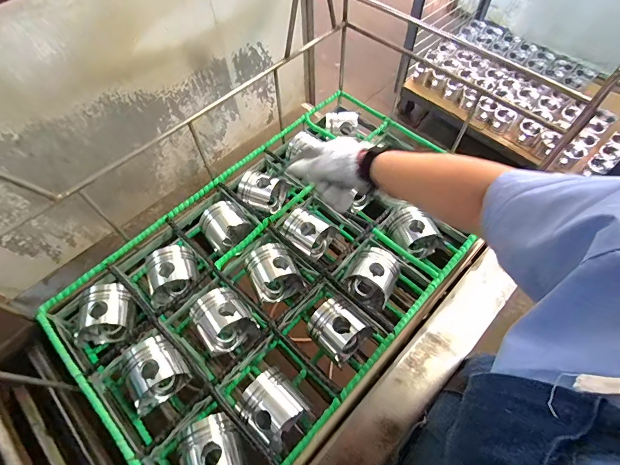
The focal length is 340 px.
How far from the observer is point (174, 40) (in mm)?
1043

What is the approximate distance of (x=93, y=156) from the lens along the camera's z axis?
107.0 centimetres

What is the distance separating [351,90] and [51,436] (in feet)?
7.009

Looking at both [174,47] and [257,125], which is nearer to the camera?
[174,47]

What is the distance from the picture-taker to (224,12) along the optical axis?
44.00 inches

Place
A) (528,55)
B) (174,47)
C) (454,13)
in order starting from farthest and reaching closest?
1. (454,13)
2. (528,55)
3. (174,47)

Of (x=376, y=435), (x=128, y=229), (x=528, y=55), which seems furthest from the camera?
(x=528, y=55)

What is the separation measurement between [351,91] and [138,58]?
4.771 feet

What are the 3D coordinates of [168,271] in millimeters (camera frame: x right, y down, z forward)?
(-258, 72, 620)

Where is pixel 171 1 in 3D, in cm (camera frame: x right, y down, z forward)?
(-39.4, -65.9, 96.8)

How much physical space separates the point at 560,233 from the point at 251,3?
1282mm

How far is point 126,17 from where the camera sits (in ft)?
2.996

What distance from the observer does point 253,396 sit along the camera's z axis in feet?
1.738

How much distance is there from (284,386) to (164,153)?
1.054 m

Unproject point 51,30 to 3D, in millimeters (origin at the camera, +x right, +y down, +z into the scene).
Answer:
(-614, -480, 807)

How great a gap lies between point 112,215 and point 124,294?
2.458ft

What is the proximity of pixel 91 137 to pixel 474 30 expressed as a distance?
2041 mm

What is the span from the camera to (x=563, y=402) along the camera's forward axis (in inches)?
7.98

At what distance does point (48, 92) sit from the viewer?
0.880 meters

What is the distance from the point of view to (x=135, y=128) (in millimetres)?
1100

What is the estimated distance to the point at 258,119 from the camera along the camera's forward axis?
4.963 ft

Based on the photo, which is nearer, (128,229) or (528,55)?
(128,229)

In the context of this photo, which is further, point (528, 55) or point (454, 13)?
point (454, 13)
